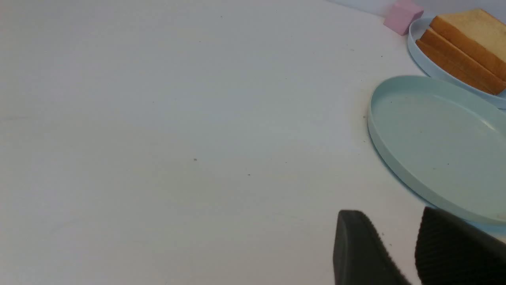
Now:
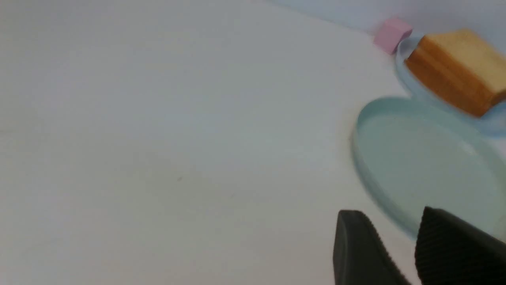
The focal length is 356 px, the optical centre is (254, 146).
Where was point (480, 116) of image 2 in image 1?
[497, 94]
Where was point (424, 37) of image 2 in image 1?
[436, 18]
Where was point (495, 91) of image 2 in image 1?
out of view
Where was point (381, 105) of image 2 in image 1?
[395, 84]
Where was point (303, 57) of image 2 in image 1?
[314, 39]
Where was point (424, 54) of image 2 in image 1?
[436, 34]
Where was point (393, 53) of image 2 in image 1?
[404, 34]
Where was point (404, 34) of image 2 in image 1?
[415, 15]
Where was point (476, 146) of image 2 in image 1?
[492, 124]
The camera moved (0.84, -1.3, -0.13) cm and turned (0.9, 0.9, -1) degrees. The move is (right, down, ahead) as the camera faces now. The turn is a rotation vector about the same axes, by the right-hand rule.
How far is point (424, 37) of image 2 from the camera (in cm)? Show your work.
Match in image 1: (436, 18)
Lens distortion: small
With the camera's turn undone = (436, 18) rotated by (-0.9, -0.9, 1) degrees = (430, 28)
Disparity in y = 28 - 37 = -9 px, too small to triangulate
Estimated depth ~ 46.4 cm
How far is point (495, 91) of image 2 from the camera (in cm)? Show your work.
Match in image 1: out of view, so can't triangulate
Estimated depth ~ 42.7 cm
